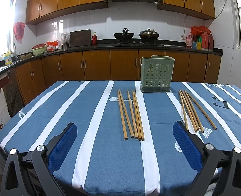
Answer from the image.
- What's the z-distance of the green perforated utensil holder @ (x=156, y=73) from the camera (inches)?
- I'd say 17.3 inches.
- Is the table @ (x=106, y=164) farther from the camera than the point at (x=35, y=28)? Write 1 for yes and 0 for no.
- 0
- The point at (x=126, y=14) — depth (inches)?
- The depth is 65.8 inches.
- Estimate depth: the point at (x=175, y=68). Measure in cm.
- It's about 154.9 centimetres away.
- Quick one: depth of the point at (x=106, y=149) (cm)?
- 23.3 centimetres from the camera.
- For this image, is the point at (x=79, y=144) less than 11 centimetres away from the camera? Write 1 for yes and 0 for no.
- 0
